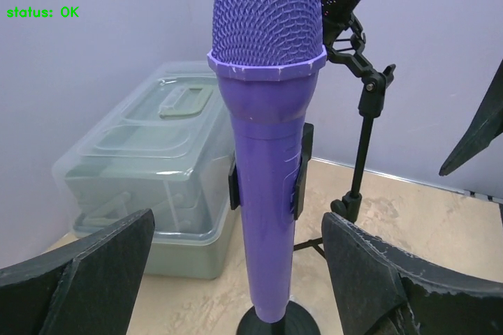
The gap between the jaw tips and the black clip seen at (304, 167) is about 4.5 centimetres.
